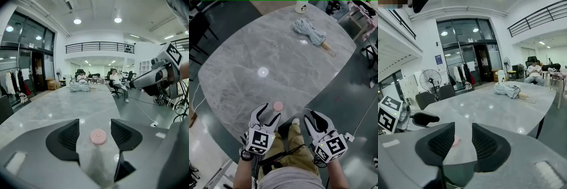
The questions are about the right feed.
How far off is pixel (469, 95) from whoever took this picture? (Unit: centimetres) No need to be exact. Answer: 70 cm.
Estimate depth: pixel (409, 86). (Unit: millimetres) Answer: 2022 mm.
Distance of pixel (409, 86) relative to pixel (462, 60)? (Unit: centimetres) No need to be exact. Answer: 285 cm.
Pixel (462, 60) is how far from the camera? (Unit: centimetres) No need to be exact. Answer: 308 cm.
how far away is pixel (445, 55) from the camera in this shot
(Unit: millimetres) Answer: 2749 mm.
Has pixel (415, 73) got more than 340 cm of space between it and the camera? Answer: No.
